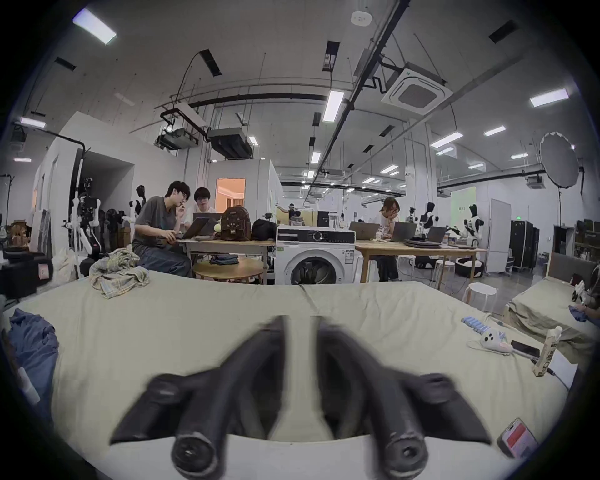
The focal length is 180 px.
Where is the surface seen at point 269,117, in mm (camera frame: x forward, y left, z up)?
(5814, 1187, 4776)

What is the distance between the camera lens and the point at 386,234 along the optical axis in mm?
1893

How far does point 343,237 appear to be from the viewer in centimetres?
125.2

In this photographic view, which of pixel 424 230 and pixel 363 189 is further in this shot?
pixel 363 189

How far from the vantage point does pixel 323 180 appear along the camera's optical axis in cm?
819.6

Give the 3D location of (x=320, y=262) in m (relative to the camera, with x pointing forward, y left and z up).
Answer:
(1.270, -0.150, -0.160)

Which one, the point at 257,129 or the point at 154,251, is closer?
the point at 154,251

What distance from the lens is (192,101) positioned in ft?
11.46

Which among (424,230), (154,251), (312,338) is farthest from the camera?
(424,230)

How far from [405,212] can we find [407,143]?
2.66m

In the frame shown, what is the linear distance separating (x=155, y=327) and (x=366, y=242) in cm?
157.3

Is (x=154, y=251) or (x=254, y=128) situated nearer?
(x=154, y=251)

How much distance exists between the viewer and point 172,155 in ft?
14.30

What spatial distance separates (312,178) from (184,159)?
5635 mm

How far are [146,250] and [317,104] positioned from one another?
6532 mm

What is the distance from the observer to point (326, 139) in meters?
7.18

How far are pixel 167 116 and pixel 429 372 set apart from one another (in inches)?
246.56

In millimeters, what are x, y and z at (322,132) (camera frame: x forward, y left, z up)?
(6782, -959, 4698)

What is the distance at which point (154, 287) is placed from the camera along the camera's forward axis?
0.62 metres

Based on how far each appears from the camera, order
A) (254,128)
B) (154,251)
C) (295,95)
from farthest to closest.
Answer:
(254,128)
(295,95)
(154,251)

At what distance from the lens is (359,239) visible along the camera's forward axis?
5.469 ft

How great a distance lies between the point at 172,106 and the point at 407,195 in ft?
27.04

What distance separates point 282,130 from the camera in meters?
6.74
